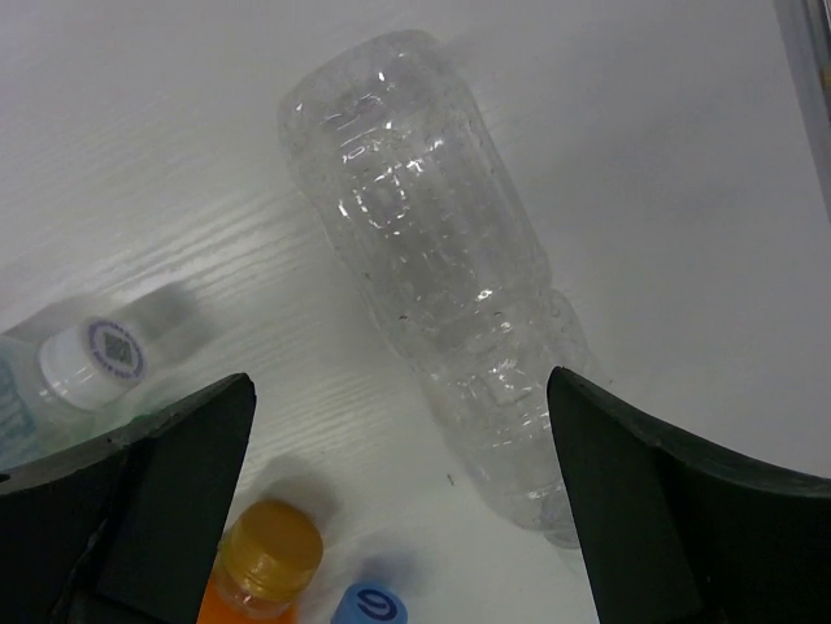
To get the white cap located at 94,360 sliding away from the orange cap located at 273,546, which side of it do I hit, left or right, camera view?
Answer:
right
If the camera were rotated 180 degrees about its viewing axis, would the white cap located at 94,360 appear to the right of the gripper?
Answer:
yes
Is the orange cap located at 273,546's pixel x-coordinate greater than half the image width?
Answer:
no
